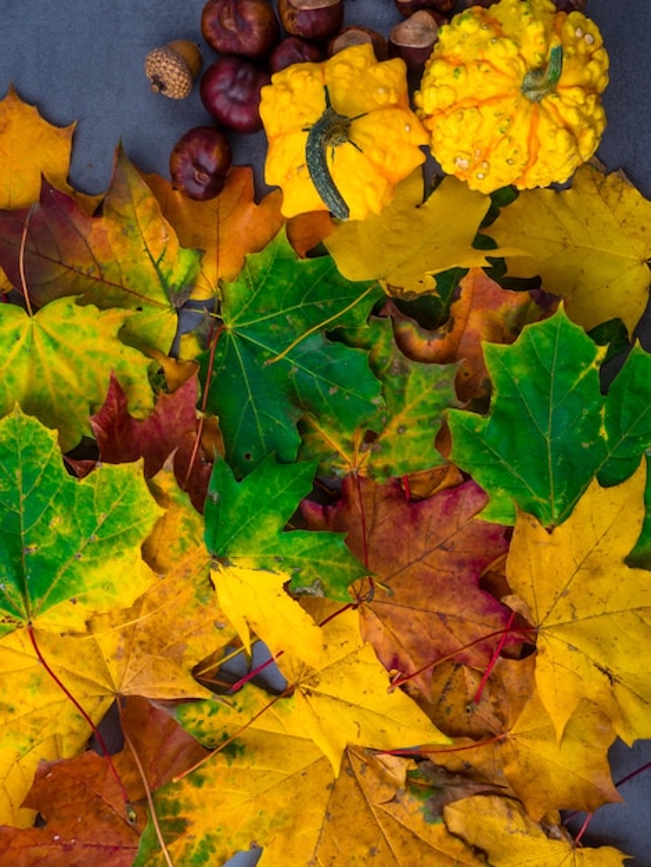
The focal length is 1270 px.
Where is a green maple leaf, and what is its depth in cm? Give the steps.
Pixel: (287, 355)
Endpoints: (248, 471), (317, 258)
Span in pixels = √((317 - 248)² + (471 - 258)²) = 224 px
Real span ≈ 8.9 cm
Depth = focal length · real span / span in pixels = 1270 · 8.9 / 224 = 50.5 cm
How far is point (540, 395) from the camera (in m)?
0.48
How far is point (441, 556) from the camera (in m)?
0.50
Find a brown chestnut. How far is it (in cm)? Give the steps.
Pixel: (234, 93)
Endpoints: (223, 57), (245, 132)
Span in pixels = √((245 - 223)² + (132 - 57)²) = 78 px
Real span ≈ 3.2 cm
Depth = focal length · real span / span in pixels = 1270 · 3.2 / 78 = 52.1 cm
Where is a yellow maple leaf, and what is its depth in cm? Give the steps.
Pixel: (301, 810)
Endpoints: (157, 799), (481, 860)
Span in pixels = √((481 - 157)² + (860 - 799)²) = 330 px
Real span ≈ 13.4 cm
Depth = focal length · real span / span in pixels = 1270 · 13.4 / 330 = 51.6 cm
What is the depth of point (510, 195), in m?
0.51
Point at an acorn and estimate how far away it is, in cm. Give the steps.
Pixel: (173, 68)
Endpoints: (158, 92), (190, 42)
Span in pixels = √((190 - 158)² + (92 - 42)²) = 59 px
Real span ≈ 2.4 cm
Depth = focal length · real span / span in pixels = 1270 · 2.4 / 59 = 51.7 cm
